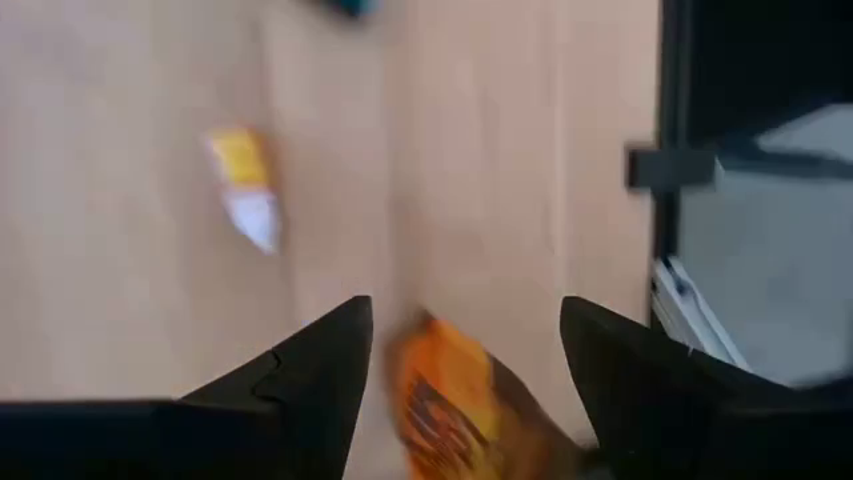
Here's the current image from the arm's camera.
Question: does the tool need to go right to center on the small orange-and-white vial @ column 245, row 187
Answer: nope

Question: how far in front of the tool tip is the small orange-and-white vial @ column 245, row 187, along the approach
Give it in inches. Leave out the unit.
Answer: 2.9

